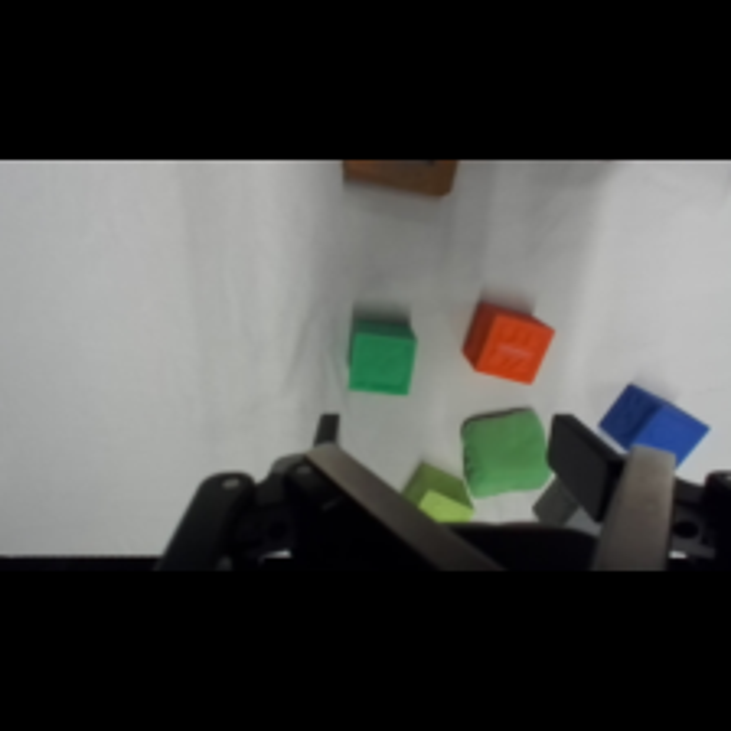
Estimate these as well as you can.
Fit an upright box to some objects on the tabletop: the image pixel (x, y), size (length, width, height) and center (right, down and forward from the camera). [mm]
1. red block: [507, 344]; [63, 57, 53]; [128, -24, 369] mm
2. green block: [380, 354]; [58, 57, 50]; [14, -12, 375] mm
3. lime green block: [500, 451]; [85, 69, 50]; [142, 89, 409] mm

